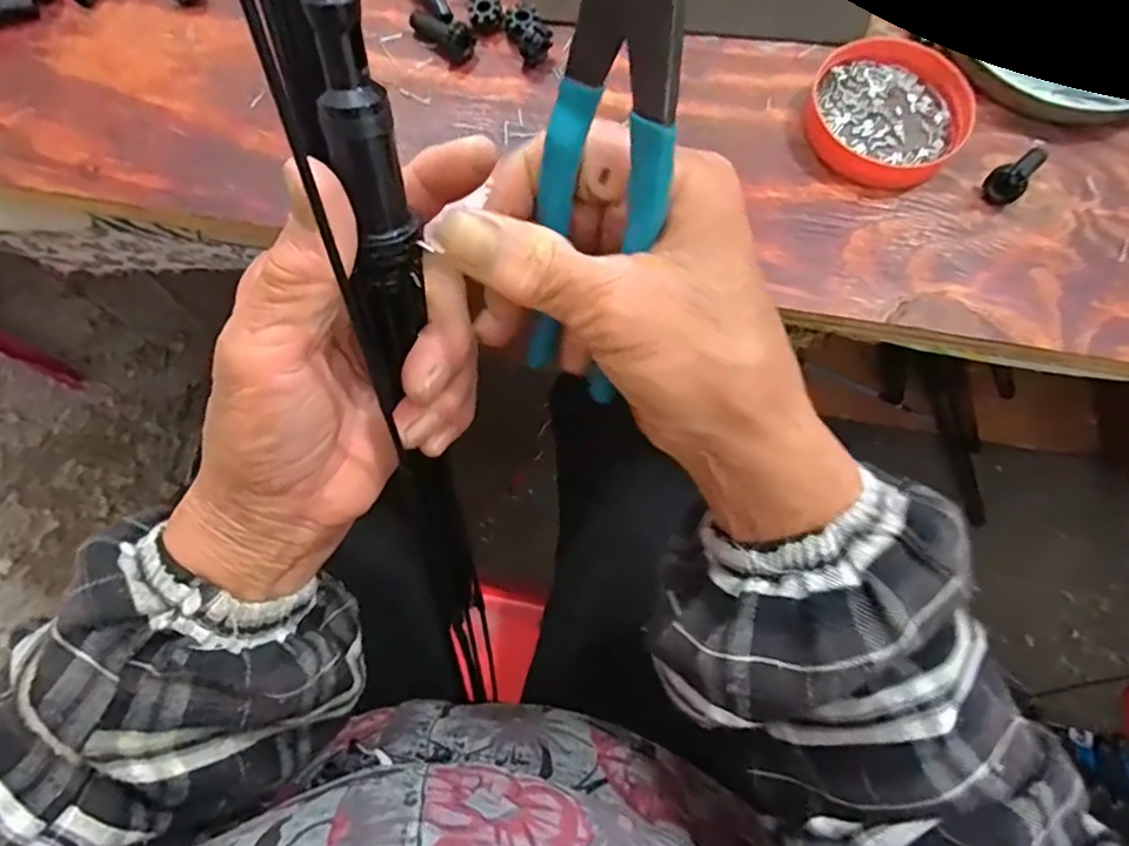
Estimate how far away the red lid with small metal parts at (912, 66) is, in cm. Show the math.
Opposite edges: (803, 113), (975, 113)
Actual span ≈ 9.2 cm
Apparent span = 975 − 803 = 172 px
Focal length ≈ 660 px
Depth = focal length × actual span / apparent span = 660 × 9.2 / 172 = 35.3 cm
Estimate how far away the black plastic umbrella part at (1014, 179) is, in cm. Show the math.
Opposite edges: (981, 197), (1048, 153)
Actual span ≈ 4.1 cm
Apparent span = √((1048 − 981)² + (197 − 153)²) = 80 px
Depth = focal length × actual span / apparent span = 660 × 4.1 / 80 = 33.8 cm
